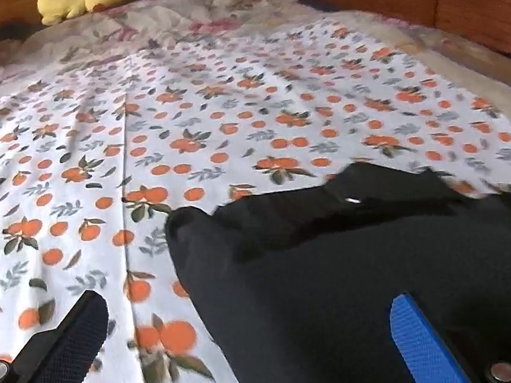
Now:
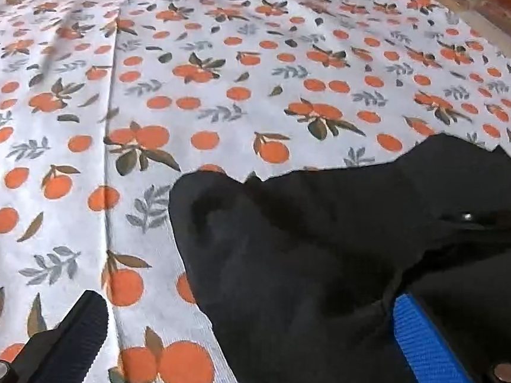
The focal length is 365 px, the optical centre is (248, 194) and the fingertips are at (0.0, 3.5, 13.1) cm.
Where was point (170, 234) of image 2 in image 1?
[168, 255]
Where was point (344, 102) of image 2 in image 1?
[302, 154]
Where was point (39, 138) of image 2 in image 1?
[74, 201]
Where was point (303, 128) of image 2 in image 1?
[266, 178]
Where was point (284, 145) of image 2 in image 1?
[250, 191]
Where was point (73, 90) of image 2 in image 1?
[95, 165]
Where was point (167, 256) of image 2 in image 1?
[167, 270]
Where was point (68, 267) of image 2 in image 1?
[100, 282]
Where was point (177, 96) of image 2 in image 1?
[174, 164]
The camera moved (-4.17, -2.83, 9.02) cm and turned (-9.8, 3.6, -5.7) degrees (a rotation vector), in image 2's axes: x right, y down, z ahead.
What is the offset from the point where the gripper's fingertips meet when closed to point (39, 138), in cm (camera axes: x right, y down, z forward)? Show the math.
Match in image 1: (74, 201)
Lens distortion: too large to triangulate
Depth by eye: about 25.0 cm
Right of the camera: about -16.3 cm
Down from the camera: about -4.4 cm
Offset = (right, down, depth) - fingertips = (-16.3, -4.4, 25.0) - (0.0, 3.5, 13.1) = (-16.3, -7.9, 11.9) cm
Would closing now pinch that exact spot? no
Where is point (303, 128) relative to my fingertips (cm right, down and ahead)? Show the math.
Match in image 1: (266, 178)
Lens distortion: small
Without the rotation = (266, 178) rotated by (9.8, -3.6, 5.7) degrees = (248, 115)
Disparity in x = 248 - 303 = -55 px
Pixels from centre = 248 - 248 = 0 px
Depth = (focal length * move right - pixels from centre * move ahead) / disparity = (365 * (-4.17) - 0 * 9.02) / (-55) = (-1522.05 - 0) / (-55) = -1522.05 / (-55) = 27.7 cm
Right of the camera = (x - centre x) * depth / focal length = (303 - 248) * 27.7 / 365 = 4.2 cm
Down from the camera = (y - centre y) * depth / focal length = (128 - 194) * 27.7 / 365 = -5.0 cm
Offset = (right, down, depth) - fingertips = (4.2, -5.0, 27.7) - (0.0, 3.5, 13.1) = (4.2, -8.5, 14.6) cm
Would closing now pinch that exact spot? no
